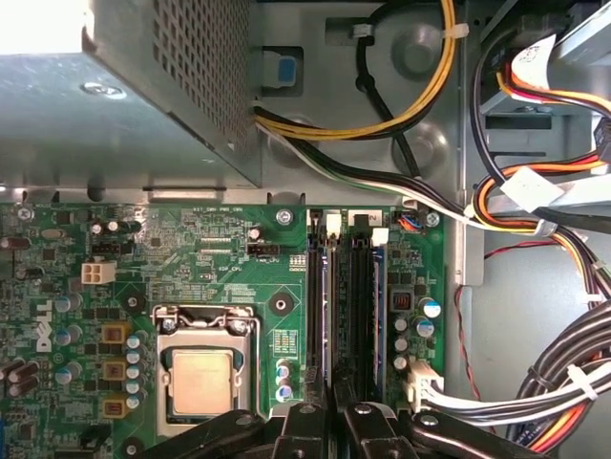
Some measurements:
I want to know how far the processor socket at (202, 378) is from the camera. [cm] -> 18 centimetres
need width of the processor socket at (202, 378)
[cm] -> 3 centimetres
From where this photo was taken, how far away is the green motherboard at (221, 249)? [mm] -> 189 millimetres
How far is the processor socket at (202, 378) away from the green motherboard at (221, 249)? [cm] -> 6 centimetres
